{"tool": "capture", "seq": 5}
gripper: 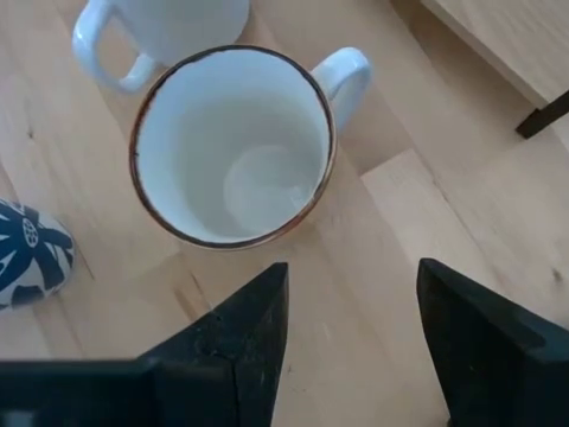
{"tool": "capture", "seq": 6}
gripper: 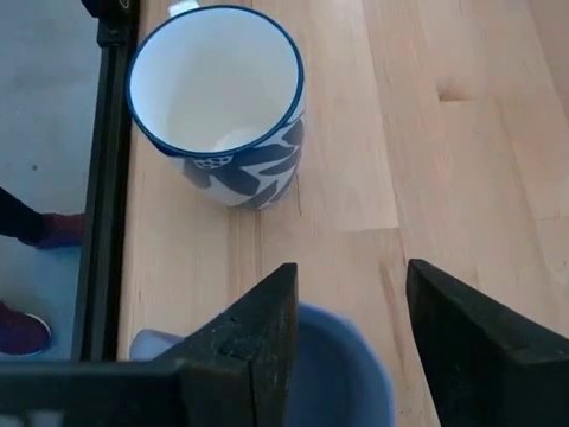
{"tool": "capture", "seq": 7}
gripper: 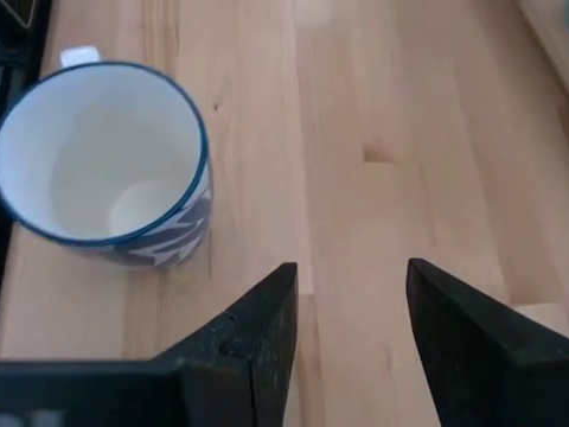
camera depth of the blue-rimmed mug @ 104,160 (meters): 0.228
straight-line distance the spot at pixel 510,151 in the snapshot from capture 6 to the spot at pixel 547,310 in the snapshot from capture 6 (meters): 0.116
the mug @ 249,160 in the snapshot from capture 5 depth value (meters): 0.294
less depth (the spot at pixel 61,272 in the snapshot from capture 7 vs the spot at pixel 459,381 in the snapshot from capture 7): spot at pixel 459,381 in the snapshot from capture 7
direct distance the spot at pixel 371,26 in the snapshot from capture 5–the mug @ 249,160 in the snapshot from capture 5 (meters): 0.142
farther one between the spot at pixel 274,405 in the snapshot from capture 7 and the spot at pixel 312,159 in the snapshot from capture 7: spot at pixel 312,159 in the snapshot from capture 7
